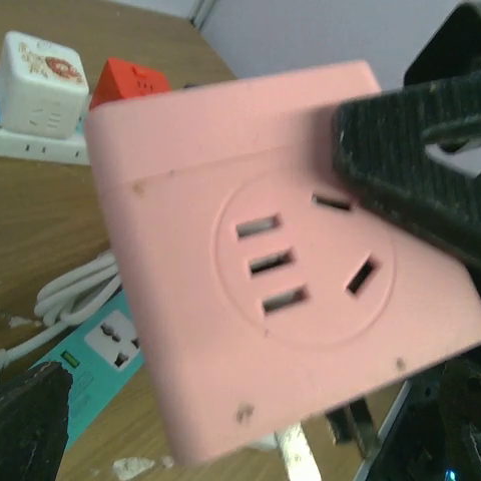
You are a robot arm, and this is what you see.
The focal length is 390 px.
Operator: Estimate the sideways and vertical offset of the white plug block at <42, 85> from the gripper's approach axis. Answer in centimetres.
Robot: You'd move 15.9 cm left and 5.4 cm up.
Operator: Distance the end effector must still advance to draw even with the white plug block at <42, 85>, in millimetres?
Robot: 248 mm along the approach axis.
